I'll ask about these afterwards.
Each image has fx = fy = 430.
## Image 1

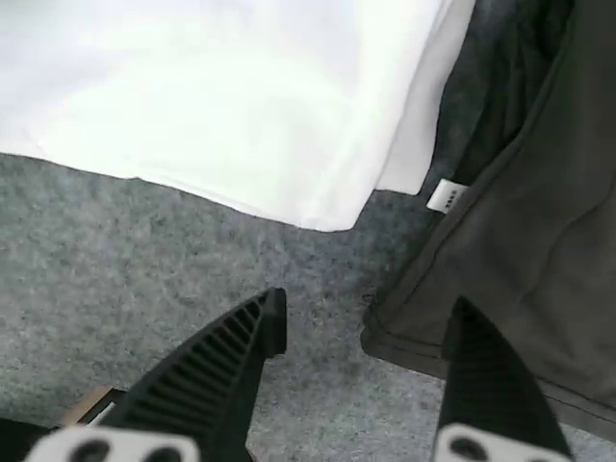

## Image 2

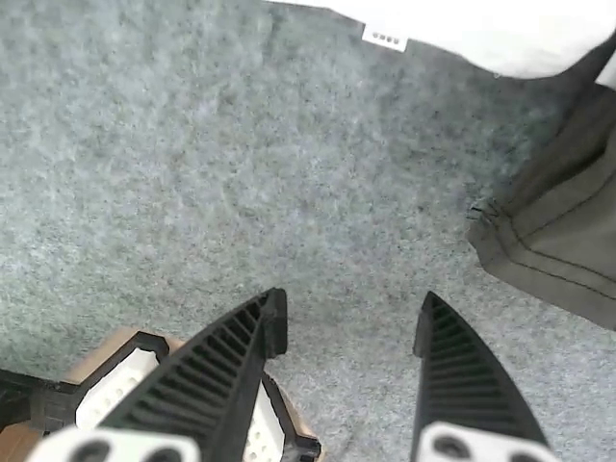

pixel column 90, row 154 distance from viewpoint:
17.2 cm.
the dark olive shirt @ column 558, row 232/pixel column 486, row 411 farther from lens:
The dark olive shirt @ column 558, row 232.
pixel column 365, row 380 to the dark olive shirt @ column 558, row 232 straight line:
12.7 cm.
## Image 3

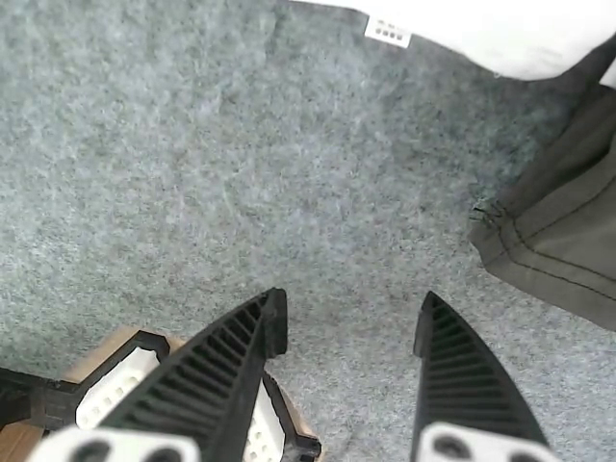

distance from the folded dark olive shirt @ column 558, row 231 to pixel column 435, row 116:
5.7 cm.
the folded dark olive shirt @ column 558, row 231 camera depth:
14.0 cm.
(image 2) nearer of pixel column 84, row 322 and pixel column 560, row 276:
Pixel column 560, row 276.
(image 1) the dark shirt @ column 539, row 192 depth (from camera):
15.7 cm.
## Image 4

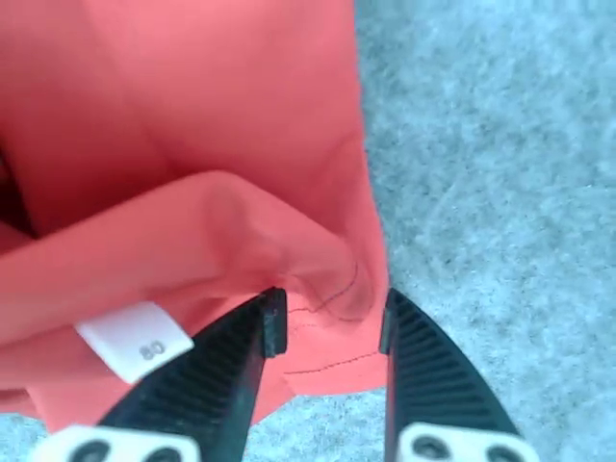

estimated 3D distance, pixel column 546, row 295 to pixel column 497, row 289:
1.8 cm.
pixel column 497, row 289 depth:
15.3 cm.
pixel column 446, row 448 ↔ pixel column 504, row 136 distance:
9.2 cm.
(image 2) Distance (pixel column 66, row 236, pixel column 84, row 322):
4.9 cm.
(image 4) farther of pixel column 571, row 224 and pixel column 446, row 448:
Pixel column 571, row 224.
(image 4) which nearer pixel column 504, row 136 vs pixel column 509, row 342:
Pixel column 504, row 136.
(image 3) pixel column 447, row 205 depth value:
17.5 cm.
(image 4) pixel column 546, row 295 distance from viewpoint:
15.3 cm.
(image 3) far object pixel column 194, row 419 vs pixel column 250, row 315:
Pixel column 250, row 315.
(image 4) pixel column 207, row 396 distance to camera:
8.8 cm.
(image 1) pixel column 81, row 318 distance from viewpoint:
23.3 cm.
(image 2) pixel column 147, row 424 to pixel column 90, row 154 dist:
12.9 cm.
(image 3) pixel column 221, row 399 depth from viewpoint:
8.8 cm.
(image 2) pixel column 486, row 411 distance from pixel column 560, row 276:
9.1 cm.
